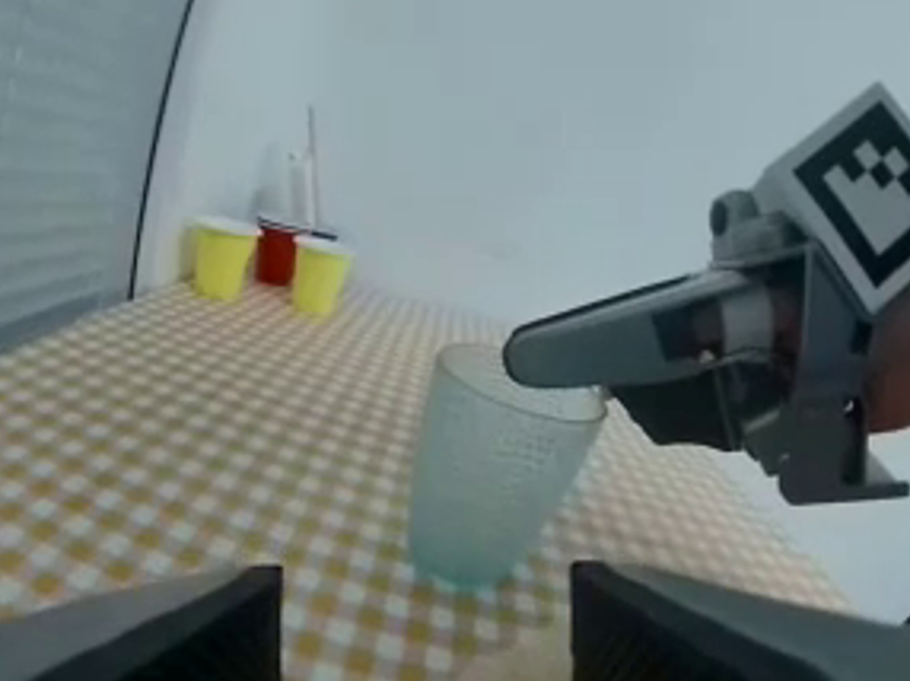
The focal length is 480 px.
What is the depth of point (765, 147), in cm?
69.2
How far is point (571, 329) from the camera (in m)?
0.192
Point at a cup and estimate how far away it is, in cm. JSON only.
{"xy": [497, 459], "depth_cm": 18.2}
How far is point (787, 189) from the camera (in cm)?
14.6
